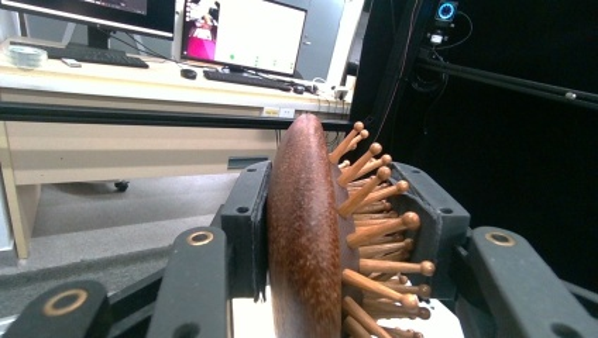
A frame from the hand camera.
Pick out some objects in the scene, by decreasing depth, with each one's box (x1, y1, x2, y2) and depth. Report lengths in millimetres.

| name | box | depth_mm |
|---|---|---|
| computer monitor | [181, 0, 306, 76] | 1605 |
| black keyboard | [203, 70, 292, 92] | 1420 |
| black computer mouse | [181, 69, 197, 80] | 1319 |
| black keyboard | [10, 41, 150, 69] | 1252 |

